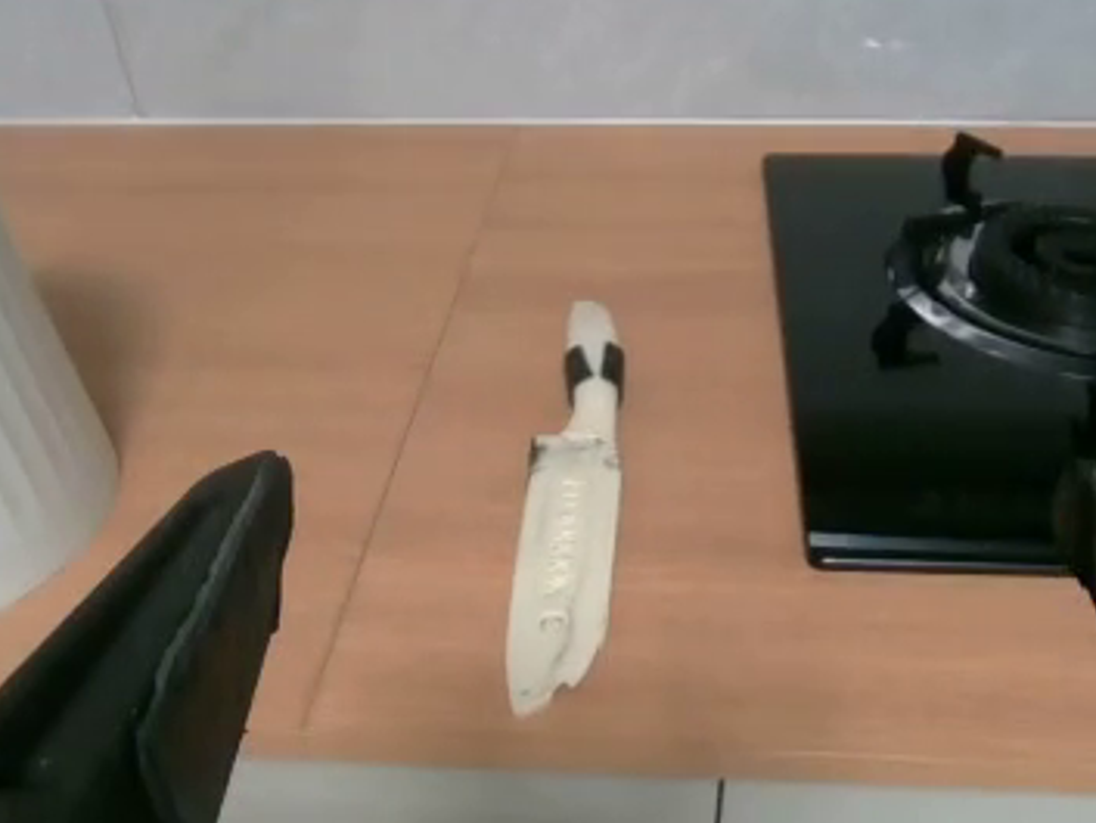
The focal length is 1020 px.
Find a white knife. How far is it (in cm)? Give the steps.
Location: (560, 607)
Edge pixels: (525, 505), (617, 516)
Apparent size = √((617 − 525)² + (516 − 505)²) = 93 px
Physical size ≈ 3.9 cm
Depth = focal length × physical size / apparent size = 1020 × 3.9 / 93 = 42.8 cm
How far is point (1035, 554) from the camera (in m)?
0.426
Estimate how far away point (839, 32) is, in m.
0.789
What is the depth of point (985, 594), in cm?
41.5
